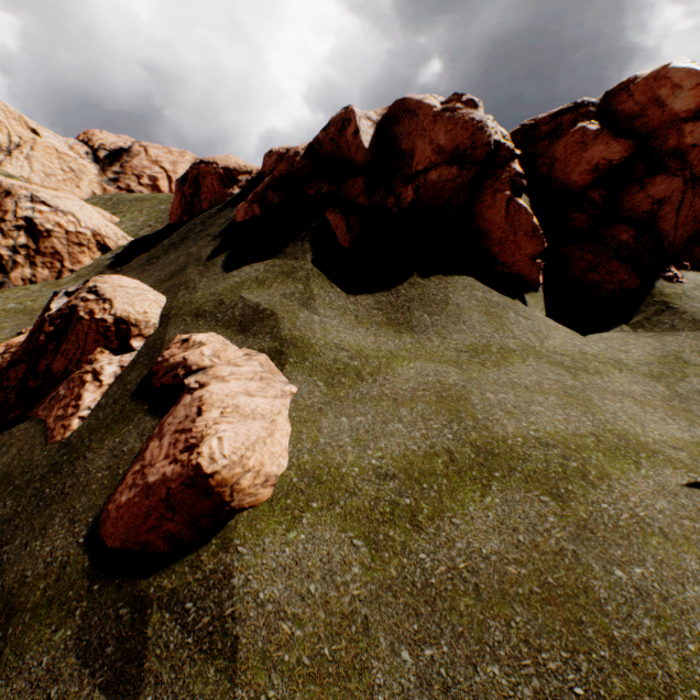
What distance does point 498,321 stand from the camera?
997 centimetres

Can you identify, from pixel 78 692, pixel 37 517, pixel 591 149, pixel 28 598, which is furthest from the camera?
pixel 591 149

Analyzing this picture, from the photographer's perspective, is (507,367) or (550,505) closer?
(550,505)

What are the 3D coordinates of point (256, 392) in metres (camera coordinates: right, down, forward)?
(-1.76, 0.80, 6.63)

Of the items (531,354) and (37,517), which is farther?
(531,354)

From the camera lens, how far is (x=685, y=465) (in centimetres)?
630

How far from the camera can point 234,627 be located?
403 cm

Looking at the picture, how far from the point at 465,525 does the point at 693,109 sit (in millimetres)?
19021

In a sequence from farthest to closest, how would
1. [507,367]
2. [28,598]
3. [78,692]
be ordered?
1. [507,367]
2. [28,598]
3. [78,692]

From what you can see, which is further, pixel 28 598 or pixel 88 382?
pixel 88 382

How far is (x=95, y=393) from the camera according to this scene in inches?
323

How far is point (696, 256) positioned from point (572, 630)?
18.9 meters

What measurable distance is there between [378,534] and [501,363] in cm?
528

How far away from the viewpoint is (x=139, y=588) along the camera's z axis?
14.7ft

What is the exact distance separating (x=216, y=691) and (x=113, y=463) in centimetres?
407

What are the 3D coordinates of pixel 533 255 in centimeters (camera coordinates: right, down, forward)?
(616, -316, 1186)

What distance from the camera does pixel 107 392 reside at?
822 centimetres

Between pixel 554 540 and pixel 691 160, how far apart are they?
1776cm

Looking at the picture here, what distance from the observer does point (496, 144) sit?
11.5 metres

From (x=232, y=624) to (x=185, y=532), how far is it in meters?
1.35

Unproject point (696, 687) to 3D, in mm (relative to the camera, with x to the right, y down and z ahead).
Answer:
(3823, 3731, 3868)

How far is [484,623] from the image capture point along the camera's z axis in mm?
4330

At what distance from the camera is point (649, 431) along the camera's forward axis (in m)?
7.26
